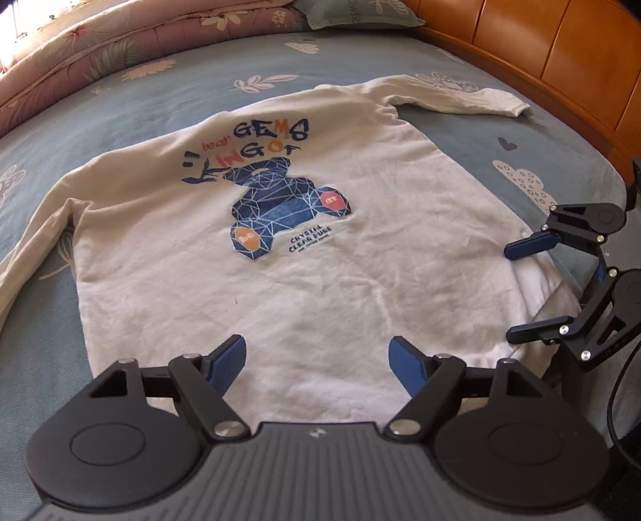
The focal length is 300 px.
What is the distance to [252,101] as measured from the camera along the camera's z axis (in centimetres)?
39.1

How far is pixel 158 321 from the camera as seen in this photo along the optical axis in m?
0.185

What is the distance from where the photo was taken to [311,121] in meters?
0.308

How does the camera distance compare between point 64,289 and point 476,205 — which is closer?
point 64,289

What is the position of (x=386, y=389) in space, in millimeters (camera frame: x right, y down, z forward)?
(42, 73, 169)

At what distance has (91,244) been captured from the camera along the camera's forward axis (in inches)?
8.21

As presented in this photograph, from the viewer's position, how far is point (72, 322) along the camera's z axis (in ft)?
0.585

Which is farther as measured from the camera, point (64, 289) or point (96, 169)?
point (96, 169)

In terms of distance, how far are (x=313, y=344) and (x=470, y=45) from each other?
3.333 ft

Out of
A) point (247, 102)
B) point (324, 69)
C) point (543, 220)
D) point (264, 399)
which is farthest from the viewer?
point (324, 69)

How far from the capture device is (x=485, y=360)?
18.2cm

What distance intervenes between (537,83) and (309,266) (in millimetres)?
865

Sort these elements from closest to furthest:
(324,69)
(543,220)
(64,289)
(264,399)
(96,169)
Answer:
(264,399) → (64,289) → (96,169) → (543,220) → (324,69)

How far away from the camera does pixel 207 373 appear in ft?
0.319

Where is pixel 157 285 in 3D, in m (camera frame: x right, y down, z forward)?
(-0.119, 0.012, 0.200)

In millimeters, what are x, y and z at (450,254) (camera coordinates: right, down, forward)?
(113, -13, 235)

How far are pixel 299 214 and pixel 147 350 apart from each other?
159mm

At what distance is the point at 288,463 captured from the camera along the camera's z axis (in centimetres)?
4.7

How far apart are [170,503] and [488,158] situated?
44.8cm

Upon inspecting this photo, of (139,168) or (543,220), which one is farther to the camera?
(543,220)

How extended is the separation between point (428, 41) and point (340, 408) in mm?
1136

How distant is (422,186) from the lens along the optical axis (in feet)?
0.929

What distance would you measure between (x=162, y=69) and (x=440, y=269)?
737 mm
